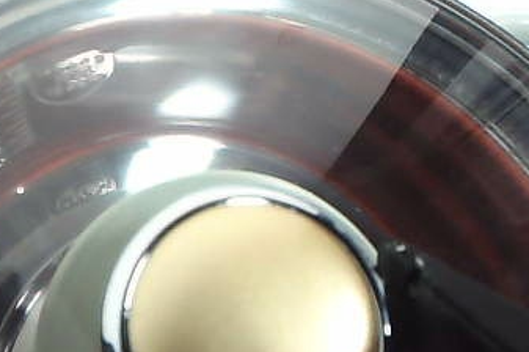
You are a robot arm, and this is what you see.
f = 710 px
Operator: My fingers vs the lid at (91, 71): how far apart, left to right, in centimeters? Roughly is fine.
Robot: Just about 3 centimeters to the left.
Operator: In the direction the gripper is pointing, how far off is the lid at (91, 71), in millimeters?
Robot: 96 millimeters.
